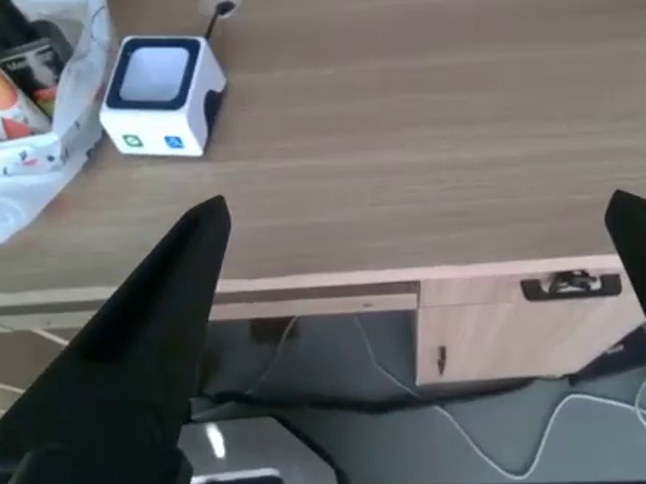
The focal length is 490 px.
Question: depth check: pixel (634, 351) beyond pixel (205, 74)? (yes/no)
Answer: yes

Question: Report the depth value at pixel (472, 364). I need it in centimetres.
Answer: That's 83.0 cm.

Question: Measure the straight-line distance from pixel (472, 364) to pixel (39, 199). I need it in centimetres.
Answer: Just about 67.8 cm.

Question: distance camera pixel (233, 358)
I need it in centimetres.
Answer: It's 110.9 cm away.

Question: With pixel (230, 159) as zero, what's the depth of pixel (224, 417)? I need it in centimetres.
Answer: Pixel (224, 417) is 56.9 cm farther back.

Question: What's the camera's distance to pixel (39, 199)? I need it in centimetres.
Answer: Its depth is about 50.0 cm.

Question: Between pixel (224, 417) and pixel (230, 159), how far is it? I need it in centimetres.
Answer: It comes to 74.0 cm.

